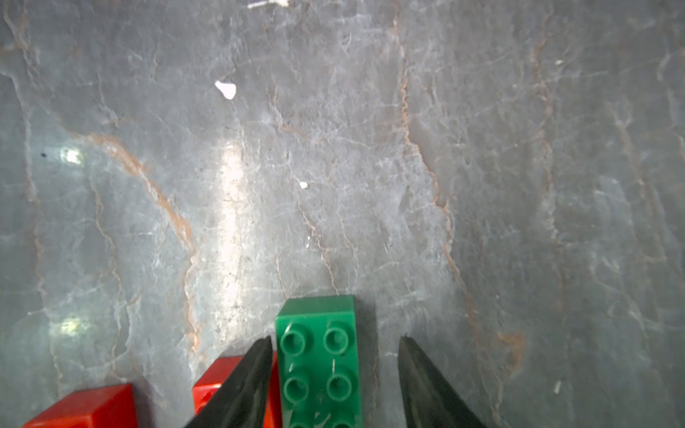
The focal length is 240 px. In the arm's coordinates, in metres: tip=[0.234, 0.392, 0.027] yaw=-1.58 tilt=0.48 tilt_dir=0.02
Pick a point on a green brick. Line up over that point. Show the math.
Green brick: at (318, 370)
Spot straight below the gripper: (338, 350)
Error right in the picture: about -0.007 m
Error up in the picture: about -0.003 m
Picture right, in the arm's axes = (cos(yaw), sin(yaw)) = (cos(-1.58), sin(-1.58)) = (-0.009, -1.000)
Picture up, in the arm's axes = (-sin(yaw), cos(yaw)) = (1.000, -0.009)
Move = error right * picture right + error up * picture up = -0.007 * (-0.009, -1.000) + (-0.003) * (1.000, -0.009) = (-0.003, 0.007) m
Goal = tip + move = (0.234, 0.392) + (-0.003, 0.007) = (0.231, 0.399) m
Distance to move = sqrt((-0.003)^2 + 0.007^2) = 0.008 m
Lined up before the move (within 0.02 m)? 0.008 < 0.02, so yes
